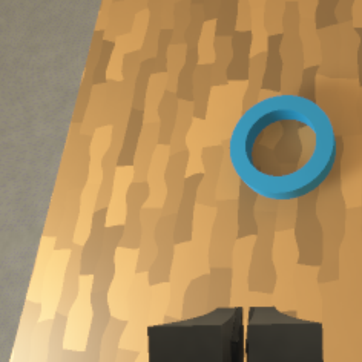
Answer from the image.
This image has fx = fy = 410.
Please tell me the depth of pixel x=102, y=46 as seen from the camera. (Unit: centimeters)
around 61.0 cm

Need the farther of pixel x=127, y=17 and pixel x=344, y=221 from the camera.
pixel x=127, y=17

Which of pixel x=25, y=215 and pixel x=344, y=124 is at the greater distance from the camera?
pixel x=25, y=215

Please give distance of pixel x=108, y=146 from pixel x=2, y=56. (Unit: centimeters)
around 191.7 cm

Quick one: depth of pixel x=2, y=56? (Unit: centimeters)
around 219.6 cm

